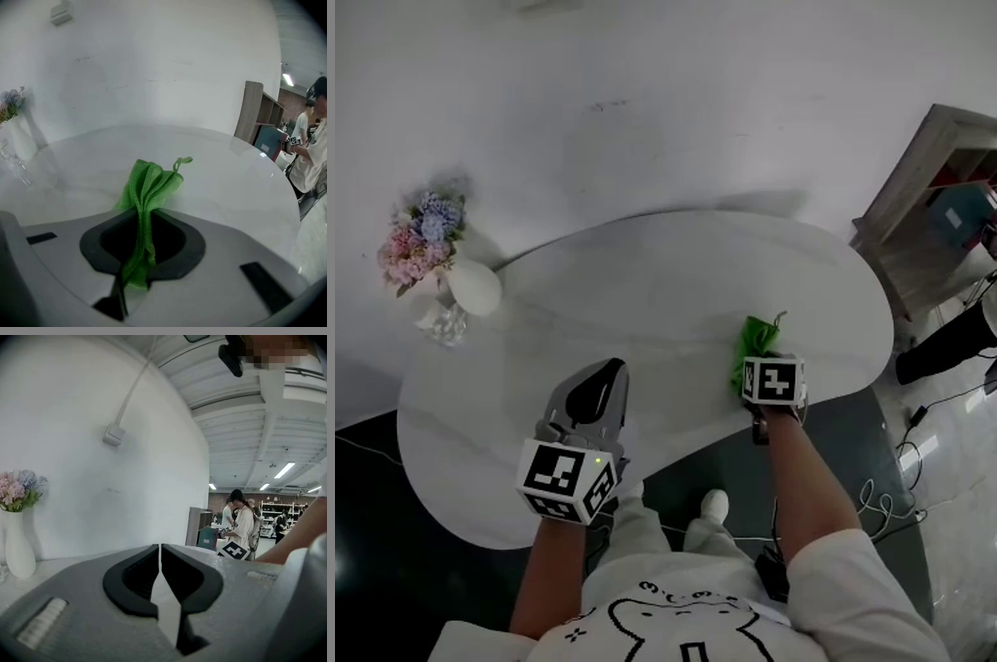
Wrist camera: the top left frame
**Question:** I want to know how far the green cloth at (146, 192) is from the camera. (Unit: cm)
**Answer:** 10.3 cm

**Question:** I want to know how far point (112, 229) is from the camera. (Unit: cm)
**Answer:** 5.8 cm

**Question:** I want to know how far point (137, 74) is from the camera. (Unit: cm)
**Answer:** 28.8 cm

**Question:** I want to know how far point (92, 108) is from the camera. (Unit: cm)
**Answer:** 29.6 cm

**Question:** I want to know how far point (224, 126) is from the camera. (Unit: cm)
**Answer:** 61.6 cm

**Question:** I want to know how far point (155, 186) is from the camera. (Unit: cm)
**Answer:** 10.9 cm

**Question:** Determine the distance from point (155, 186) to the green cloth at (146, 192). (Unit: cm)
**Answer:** 1.2 cm

